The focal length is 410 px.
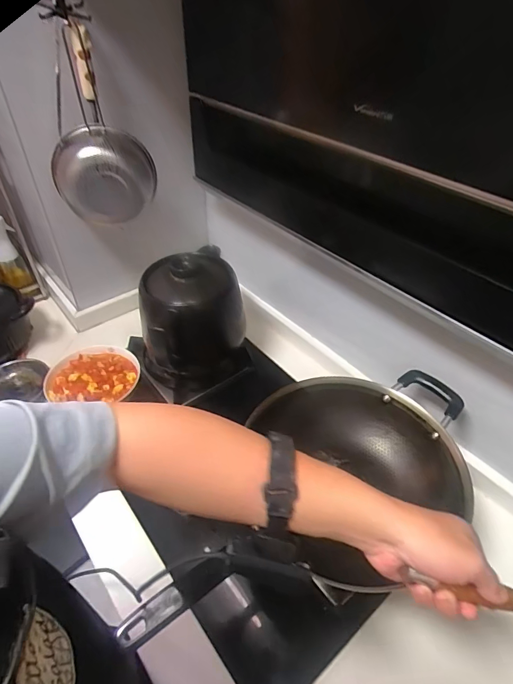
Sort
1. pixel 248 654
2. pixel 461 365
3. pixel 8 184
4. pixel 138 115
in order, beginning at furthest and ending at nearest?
pixel 8 184, pixel 138 115, pixel 461 365, pixel 248 654

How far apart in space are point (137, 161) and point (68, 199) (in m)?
0.171

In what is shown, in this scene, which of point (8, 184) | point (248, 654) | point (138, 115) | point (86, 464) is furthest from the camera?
point (8, 184)

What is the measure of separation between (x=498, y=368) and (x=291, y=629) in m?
0.484

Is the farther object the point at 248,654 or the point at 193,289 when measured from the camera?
the point at 193,289

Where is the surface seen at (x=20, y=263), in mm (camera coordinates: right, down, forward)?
(-589, -195, 1013)

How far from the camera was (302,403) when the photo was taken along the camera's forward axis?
0.711m

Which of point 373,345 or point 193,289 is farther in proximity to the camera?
point 373,345

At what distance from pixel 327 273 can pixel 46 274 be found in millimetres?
727

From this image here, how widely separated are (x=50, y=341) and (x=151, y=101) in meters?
0.582

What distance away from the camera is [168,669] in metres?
0.535

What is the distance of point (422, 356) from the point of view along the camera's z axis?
2.459 ft

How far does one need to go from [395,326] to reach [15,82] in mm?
750

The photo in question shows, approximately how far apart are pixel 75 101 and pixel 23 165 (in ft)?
0.658

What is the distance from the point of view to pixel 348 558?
0.578 meters

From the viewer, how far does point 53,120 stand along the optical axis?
66.6 centimetres

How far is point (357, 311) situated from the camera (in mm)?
839

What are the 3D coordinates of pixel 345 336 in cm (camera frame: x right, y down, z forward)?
(20.1, -1.1, 91.5)

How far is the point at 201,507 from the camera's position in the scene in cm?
33.1

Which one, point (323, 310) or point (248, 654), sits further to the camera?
point (323, 310)

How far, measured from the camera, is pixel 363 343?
0.877 m

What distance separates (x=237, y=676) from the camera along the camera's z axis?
533 millimetres

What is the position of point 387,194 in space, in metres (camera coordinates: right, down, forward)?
(0.222, -0.249, 0.688)
